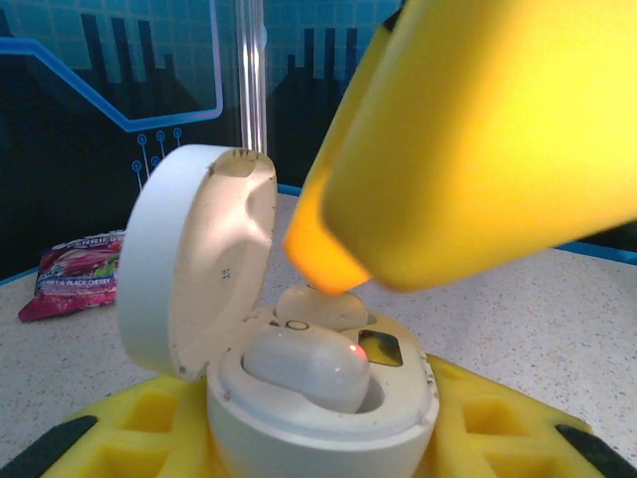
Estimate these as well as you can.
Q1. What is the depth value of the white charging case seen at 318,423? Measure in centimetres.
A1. ~5.0 cm

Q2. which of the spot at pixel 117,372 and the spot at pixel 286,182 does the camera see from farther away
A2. the spot at pixel 286,182

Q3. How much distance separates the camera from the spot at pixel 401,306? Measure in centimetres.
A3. ~42.9 cm

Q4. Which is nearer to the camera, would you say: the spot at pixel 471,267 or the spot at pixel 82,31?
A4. the spot at pixel 471,267

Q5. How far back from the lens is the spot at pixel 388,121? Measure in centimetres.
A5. ~3.7 cm

